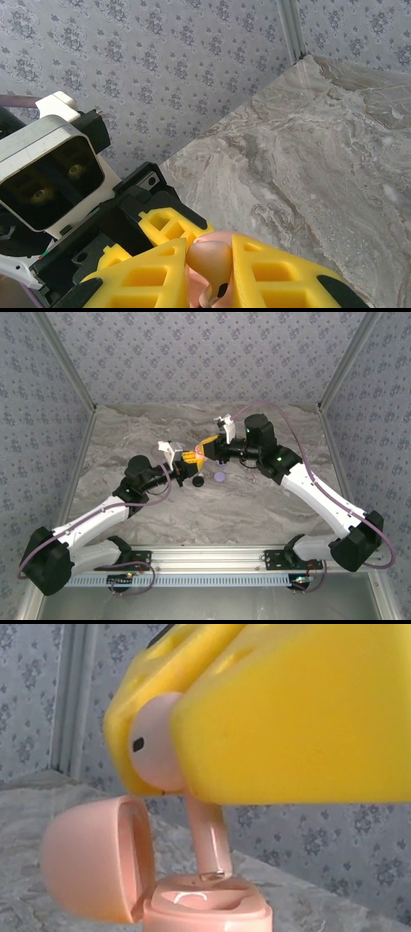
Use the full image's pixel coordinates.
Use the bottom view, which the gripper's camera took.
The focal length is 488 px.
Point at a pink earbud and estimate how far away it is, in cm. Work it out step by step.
Location: (154, 749)
Endpoints: (154, 697), (158, 788)
Size in pixels = sqrt((158 - 154)^2 + (788 - 697)^2) = 91 px
Actual size: about 1.5 cm
Depth = focal length * actual size / size in pixels = 488 * 1.5 / 91 = 8.0 cm
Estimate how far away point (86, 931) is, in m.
0.52
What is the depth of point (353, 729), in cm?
6.6
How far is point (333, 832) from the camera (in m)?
0.74
